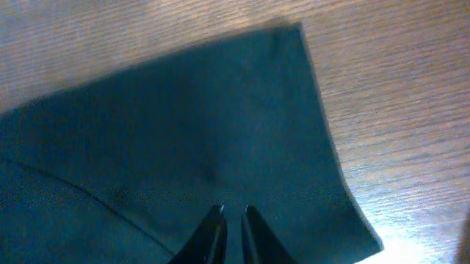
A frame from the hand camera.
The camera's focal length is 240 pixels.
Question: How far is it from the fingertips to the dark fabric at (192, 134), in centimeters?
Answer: 5.7 cm.

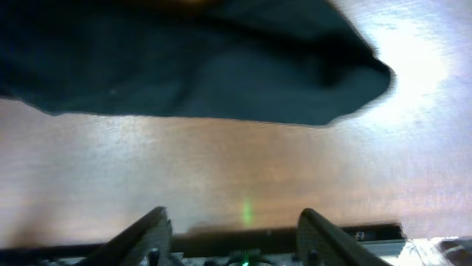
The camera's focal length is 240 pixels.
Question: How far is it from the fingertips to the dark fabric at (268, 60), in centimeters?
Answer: 8.7 cm.

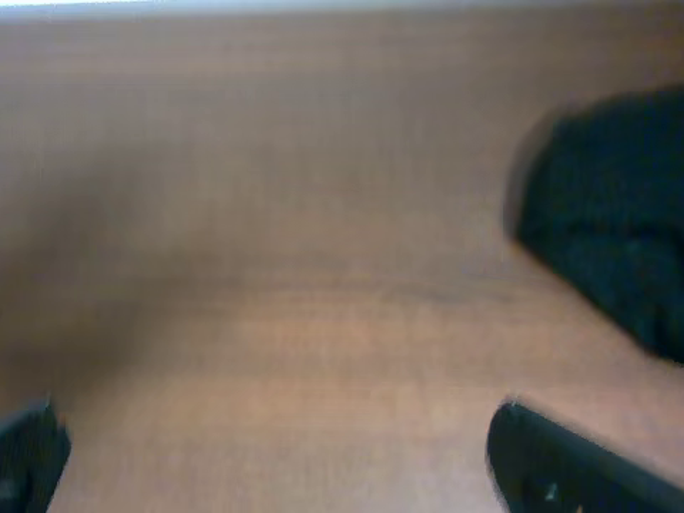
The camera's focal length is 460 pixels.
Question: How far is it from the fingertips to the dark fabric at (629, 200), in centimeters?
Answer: 37.2 cm.

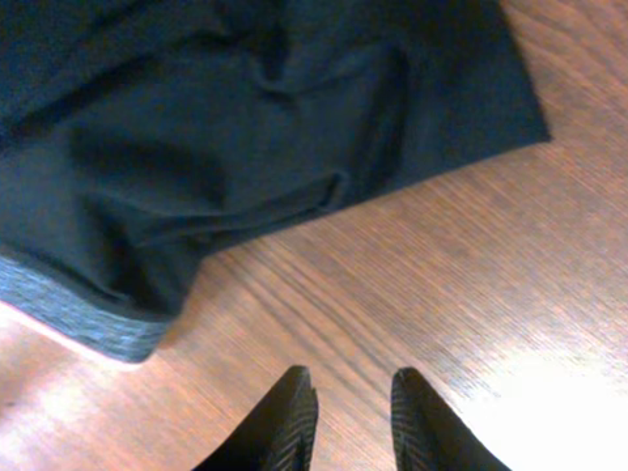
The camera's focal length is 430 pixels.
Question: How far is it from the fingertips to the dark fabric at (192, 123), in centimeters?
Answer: 14.6 cm.

